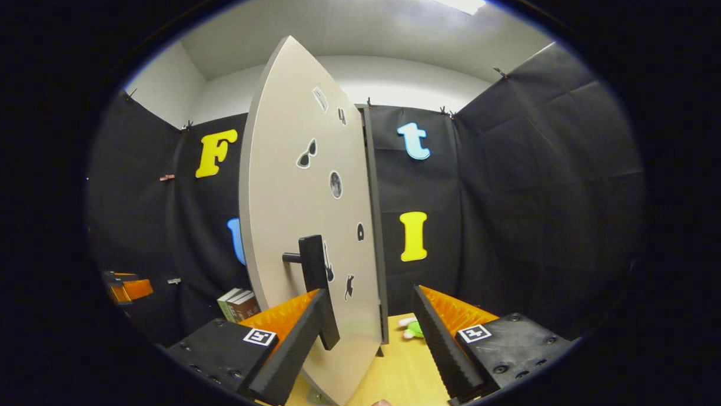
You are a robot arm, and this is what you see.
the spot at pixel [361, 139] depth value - 442 millimeters
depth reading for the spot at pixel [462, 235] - 1009 millimeters
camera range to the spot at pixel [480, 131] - 804 millimeters
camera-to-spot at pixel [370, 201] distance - 451 millimeters
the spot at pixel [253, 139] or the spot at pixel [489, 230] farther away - the spot at pixel [489, 230]
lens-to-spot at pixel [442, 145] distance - 1038 millimeters
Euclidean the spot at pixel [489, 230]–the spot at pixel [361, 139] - 835 millimeters
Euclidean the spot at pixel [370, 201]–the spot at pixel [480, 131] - 844 millimeters
